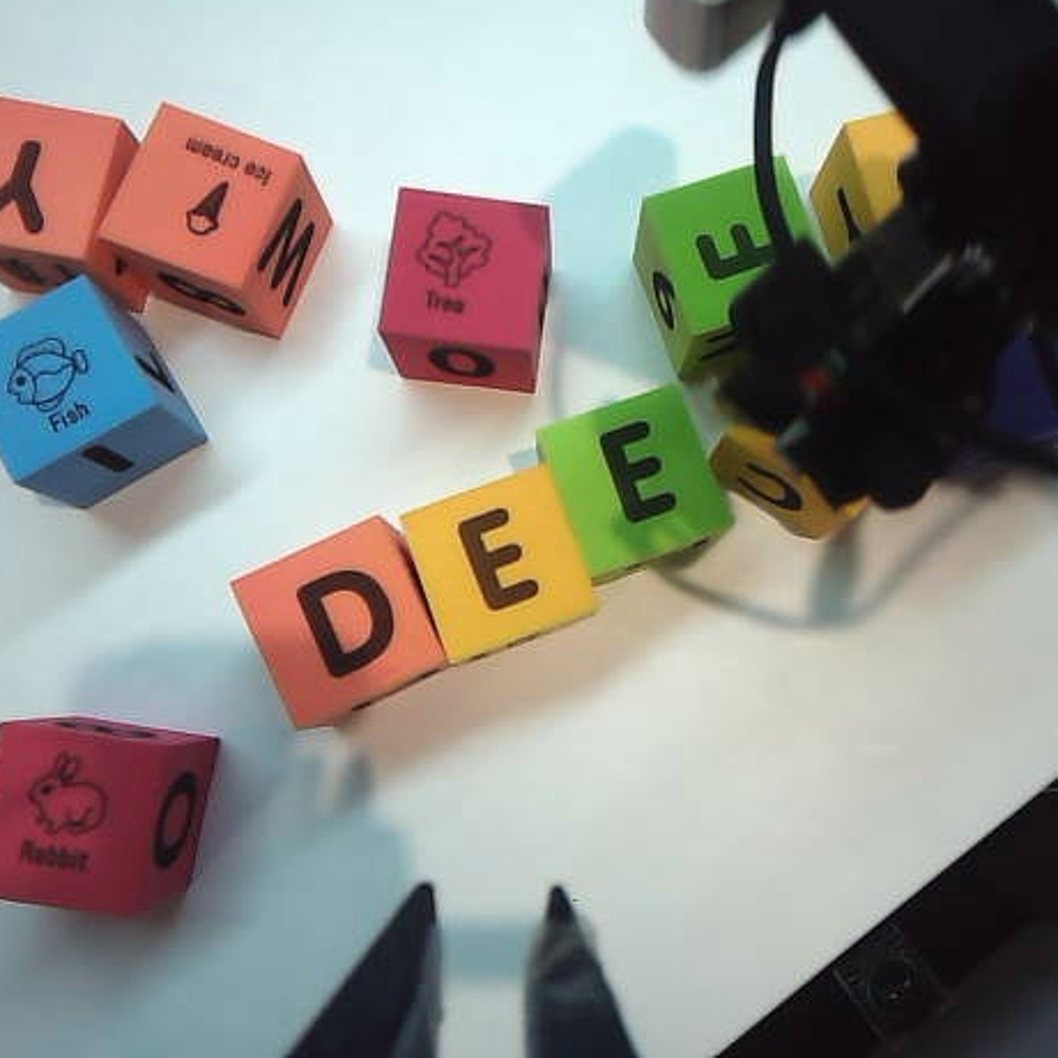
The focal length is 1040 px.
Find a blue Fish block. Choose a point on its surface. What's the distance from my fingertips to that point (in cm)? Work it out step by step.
Where the fingertips would meet: at (490, 927), depth ~ 9.5 cm
Blue Fish block: at (74, 392), depth ~ 33.1 cm
Ahead = object depth - fingertip depth = 33.1 - 9.5 = 23.6 cm
Right of the fingertips ~ -15.4 cm
Down from the fingertips ~ -7.5 cm
Distance = sqrt(ahead**2 + right**2 + down**2) = sqrt(23.6**2 + (-15.4)**2 + (-7.5)**2) = 29.2 cm
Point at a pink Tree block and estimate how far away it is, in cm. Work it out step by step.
Pixel: (463, 290)
Edge pixels: (454, 383), (478, 196)
Apparent size = sqrt((478 - 454)**2 + (383 - 196)**2) = 189 px
Actual size ~ 6.6 cm
Distance from the camera = focal length * actual size / apparent size = 1040 * 6.6 / 189 = 36.3 cm
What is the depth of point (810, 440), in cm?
21.3
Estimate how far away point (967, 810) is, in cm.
36.9
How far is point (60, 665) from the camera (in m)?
0.366
